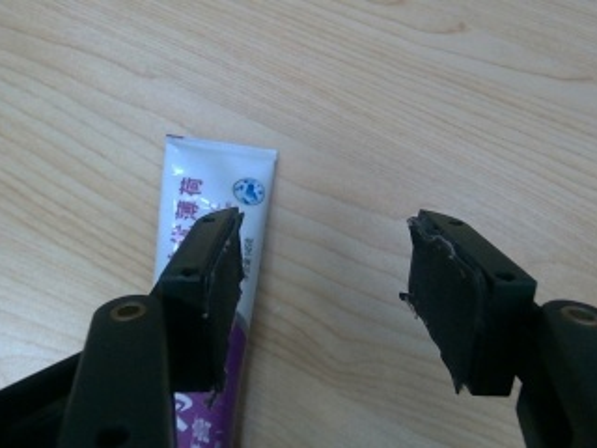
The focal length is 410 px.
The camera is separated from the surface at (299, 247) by 6.5 inches.
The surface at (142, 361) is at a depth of 2.3 inches.
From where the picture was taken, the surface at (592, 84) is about 7.8 inches away.
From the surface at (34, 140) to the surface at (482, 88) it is 8.0 inches.
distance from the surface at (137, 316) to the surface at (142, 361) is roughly 0.5 inches
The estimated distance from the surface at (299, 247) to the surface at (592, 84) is 6.4 inches.
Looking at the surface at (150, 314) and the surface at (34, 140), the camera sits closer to the surface at (150, 314).
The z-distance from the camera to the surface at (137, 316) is 2.7 inches.
